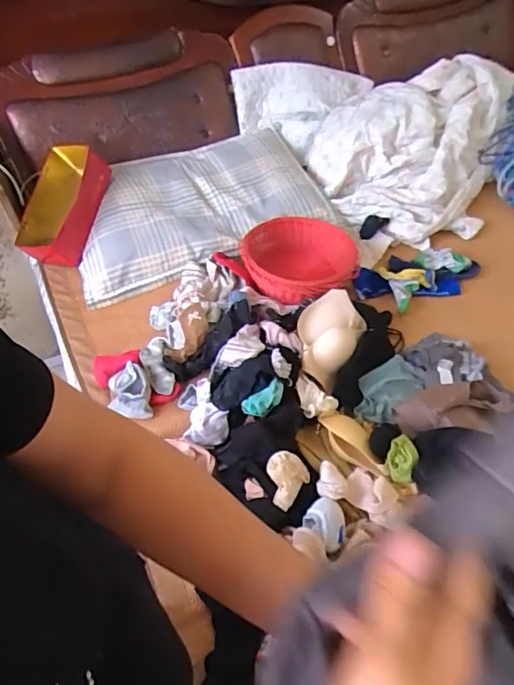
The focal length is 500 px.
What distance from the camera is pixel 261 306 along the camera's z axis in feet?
3.713

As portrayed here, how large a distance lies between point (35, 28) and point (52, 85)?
216 mm

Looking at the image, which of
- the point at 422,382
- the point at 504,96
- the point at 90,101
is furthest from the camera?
the point at 504,96

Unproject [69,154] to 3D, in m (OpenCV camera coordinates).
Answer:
(-0.475, -0.475, 1.260)

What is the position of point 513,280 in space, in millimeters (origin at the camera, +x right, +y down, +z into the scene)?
(646, -157, 1255)

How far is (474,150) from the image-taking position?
1.368 m

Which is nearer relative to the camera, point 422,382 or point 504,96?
point 422,382

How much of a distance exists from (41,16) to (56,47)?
80mm

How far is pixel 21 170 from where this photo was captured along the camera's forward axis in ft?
4.373

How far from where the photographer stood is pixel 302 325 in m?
1.050

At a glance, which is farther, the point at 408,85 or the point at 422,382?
the point at 408,85

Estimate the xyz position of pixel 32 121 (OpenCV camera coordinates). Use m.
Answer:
(-0.583, -0.575, 1.295)

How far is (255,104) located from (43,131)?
1.940 ft

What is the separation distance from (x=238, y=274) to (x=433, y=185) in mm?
576

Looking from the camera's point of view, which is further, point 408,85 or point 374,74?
point 374,74

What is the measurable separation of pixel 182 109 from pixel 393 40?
0.700m

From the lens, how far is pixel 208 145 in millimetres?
1414

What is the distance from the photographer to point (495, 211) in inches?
54.45

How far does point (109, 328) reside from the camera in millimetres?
1192

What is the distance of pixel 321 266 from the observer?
1296 millimetres

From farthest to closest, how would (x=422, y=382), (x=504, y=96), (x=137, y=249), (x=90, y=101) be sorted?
1. (x=504, y=96)
2. (x=90, y=101)
3. (x=137, y=249)
4. (x=422, y=382)

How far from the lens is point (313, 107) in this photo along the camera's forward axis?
1.480 metres

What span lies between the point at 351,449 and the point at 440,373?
0.269m
